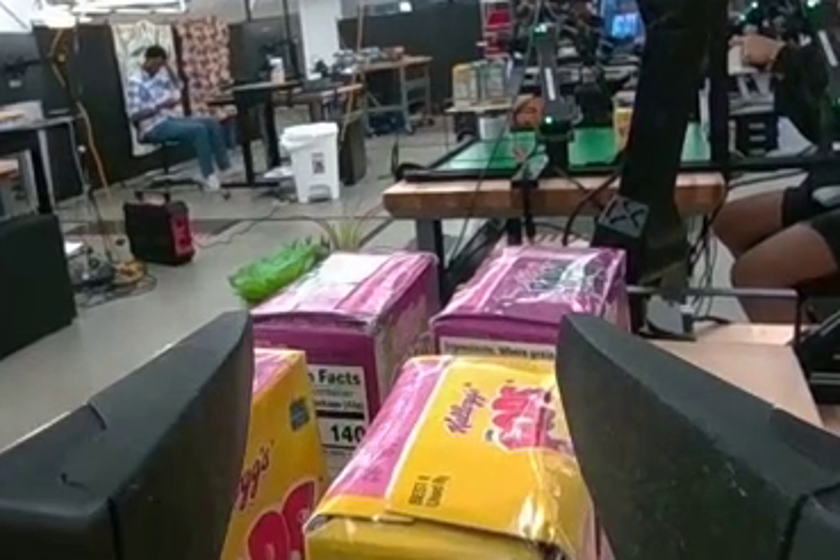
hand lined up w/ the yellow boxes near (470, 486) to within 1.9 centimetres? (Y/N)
N
